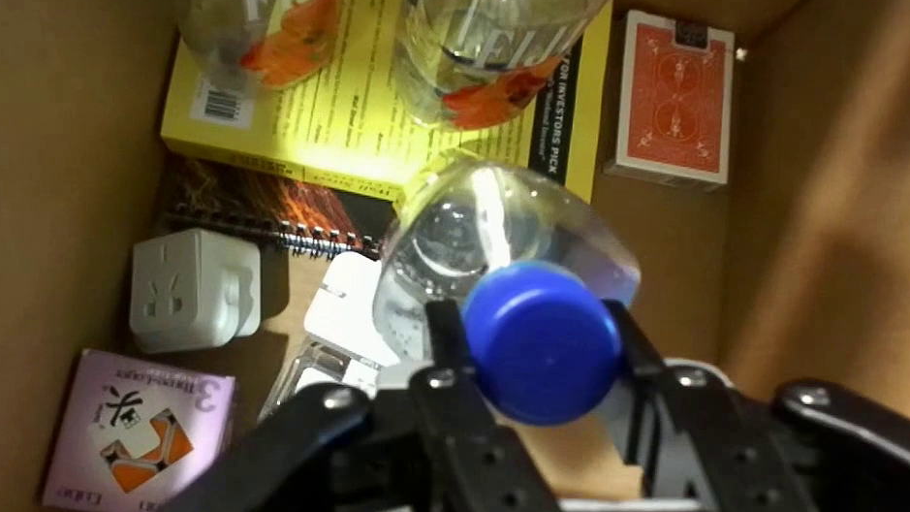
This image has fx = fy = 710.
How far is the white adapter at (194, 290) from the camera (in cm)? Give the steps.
True span ≈ 5.5 cm
Endpoints: (131, 291), (258, 289)
Span in pixels = sqrt((258 - 131)^2 + (291 - 289)^2) = 127 px
Depth = focal length * true span / span in pixels = 710 * 5.5 / 127 = 30.7 cm
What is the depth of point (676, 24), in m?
0.391
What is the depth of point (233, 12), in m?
0.257
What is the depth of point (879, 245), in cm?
28.6
